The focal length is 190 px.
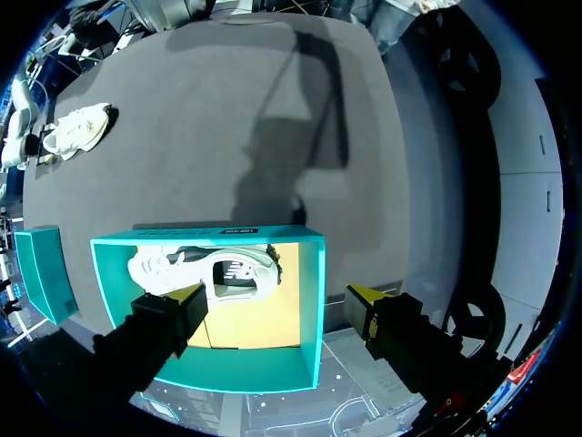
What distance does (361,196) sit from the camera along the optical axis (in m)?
0.378

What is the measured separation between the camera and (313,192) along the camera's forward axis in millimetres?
366

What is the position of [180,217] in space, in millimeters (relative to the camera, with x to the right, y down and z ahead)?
(-205, -1, 341)

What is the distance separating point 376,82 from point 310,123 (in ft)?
0.807

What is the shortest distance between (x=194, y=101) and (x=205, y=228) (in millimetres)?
273

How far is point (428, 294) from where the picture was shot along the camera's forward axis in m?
0.427

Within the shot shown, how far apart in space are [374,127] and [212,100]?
1.185 ft

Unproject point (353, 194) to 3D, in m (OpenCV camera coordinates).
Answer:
(0.141, -0.048, 0.375)

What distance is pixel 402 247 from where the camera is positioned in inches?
15.77

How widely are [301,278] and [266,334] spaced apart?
0.538ft

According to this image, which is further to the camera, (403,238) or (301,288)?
(403,238)

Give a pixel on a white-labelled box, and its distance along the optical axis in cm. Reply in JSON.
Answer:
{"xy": [311, 301], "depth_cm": 27.8}

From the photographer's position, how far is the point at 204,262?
25.3 cm

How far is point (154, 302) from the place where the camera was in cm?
6.3

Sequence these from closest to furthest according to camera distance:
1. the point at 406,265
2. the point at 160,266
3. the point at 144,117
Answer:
1. the point at 160,266
2. the point at 144,117
3. the point at 406,265

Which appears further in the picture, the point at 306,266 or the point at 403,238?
the point at 403,238

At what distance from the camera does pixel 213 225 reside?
349 millimetres

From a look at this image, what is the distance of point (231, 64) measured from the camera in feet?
1.065
